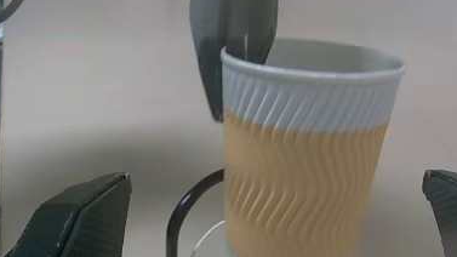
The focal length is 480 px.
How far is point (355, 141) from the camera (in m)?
0.163
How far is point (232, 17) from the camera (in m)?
0.181
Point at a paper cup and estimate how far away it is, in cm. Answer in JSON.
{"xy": [307, 113], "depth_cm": 15.5}
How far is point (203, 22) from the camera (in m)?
0.186
